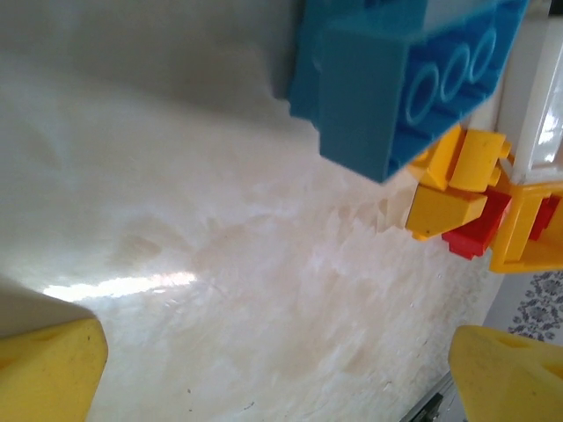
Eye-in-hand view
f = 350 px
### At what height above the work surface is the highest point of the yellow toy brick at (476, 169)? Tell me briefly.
It reaches 1.3 inches.

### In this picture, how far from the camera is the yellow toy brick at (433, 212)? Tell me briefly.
About 8.1 inches from the camera.

